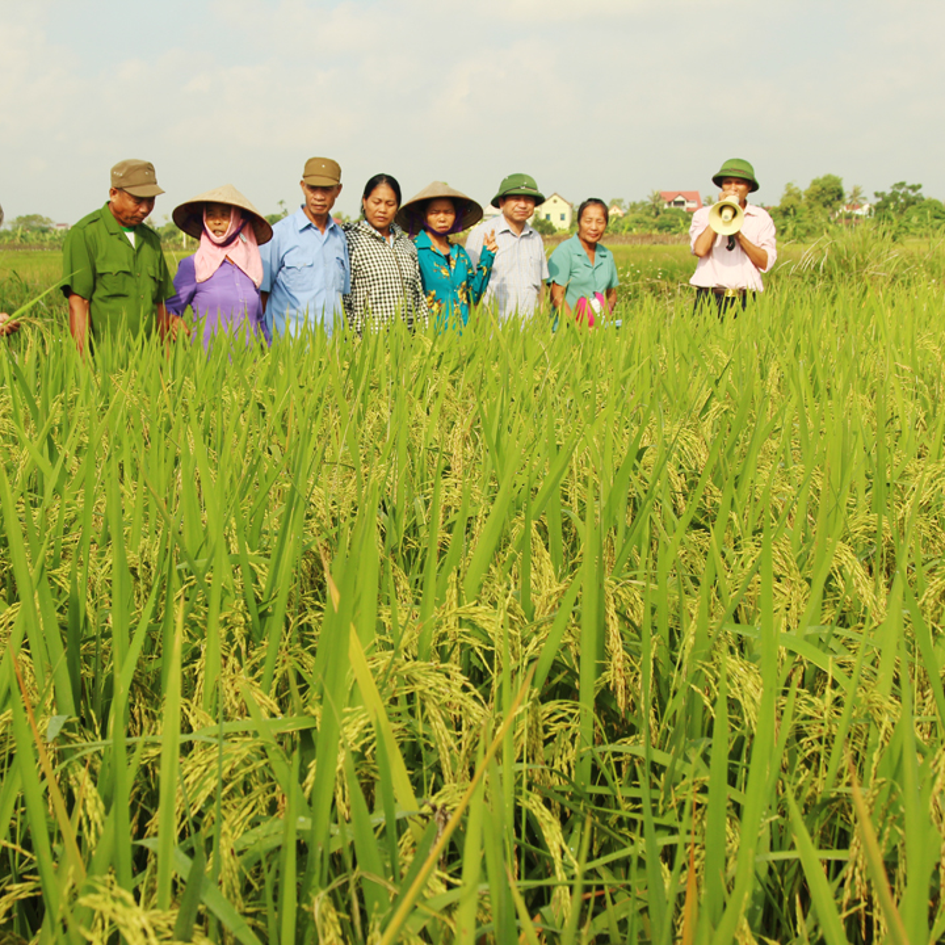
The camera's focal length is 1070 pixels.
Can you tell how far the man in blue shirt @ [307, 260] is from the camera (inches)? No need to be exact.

Roughly 192in.

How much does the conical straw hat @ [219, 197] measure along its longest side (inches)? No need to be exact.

Probably 17in.

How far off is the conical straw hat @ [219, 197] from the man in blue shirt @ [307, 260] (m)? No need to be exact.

The distance is about 0.48m.

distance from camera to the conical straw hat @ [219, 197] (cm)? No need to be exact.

Close to 469cm.

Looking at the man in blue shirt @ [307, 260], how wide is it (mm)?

My estimate is 409mm.

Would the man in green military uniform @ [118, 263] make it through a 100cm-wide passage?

yes

